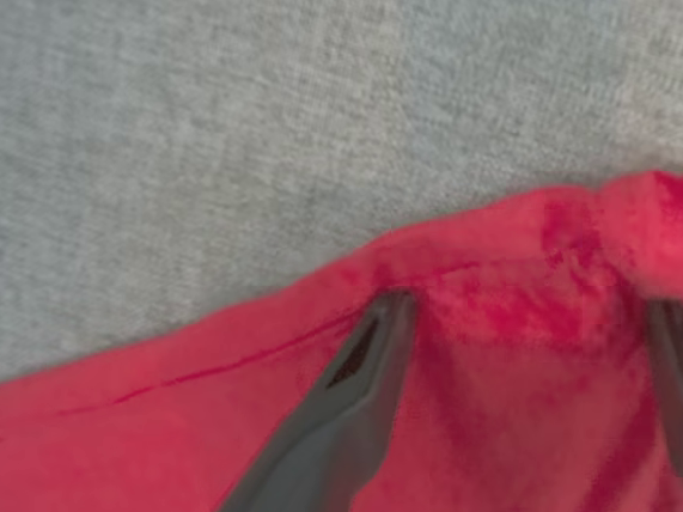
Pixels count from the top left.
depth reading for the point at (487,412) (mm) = 96
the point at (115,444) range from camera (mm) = 116
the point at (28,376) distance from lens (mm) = 115
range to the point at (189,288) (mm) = 103
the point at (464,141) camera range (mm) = 84
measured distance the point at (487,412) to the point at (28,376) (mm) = 78
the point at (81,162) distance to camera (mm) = 102
